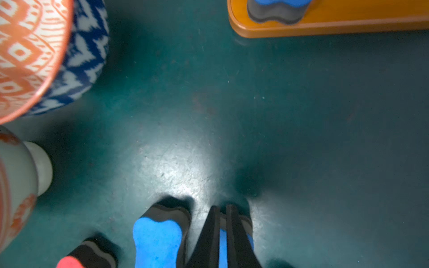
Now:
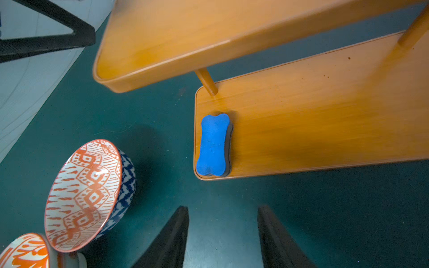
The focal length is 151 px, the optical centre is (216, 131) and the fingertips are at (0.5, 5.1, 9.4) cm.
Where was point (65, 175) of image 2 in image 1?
out of view
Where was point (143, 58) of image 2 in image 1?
out of view
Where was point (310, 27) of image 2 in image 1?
out of view
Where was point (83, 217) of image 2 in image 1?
[6, 82]
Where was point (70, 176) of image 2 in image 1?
out of view
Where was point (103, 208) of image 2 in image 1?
[47, 72]
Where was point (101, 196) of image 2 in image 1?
[38, 52]
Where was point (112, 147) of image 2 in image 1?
out of view
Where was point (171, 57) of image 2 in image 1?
out of view
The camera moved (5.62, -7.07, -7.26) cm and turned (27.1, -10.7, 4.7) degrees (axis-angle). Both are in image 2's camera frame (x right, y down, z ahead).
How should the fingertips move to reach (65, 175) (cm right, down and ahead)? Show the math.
In image 1: out of view, so can't triangulate
Estimated depth ≈ 20.6 cm
Right of the camera ≈ -20.7 cm
Down from the camera ≈ 5.6 cm
Offset = (right, down, depth) − fingertips = (-20.7, 5.6, 20.6) − (0.5, 5.1, 9.4) = (-21.2, 0.5, 11.2) cm
Between the fingers? no
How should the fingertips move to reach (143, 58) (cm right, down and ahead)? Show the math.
In image 1: out of view, so can't triangulate
Estimated depth ≈ 11.3 cm
Right of the camera ≈ -5.5 cm
Down from the camera ≈ -5.1 cm
Offset = (right, down, depth) − fingertips = (-5.5, -5.1, 11.3) − (0.5, 5.1, 9.4) = (-6.0, -10.2, 1.9) cm
Between the fingers? no
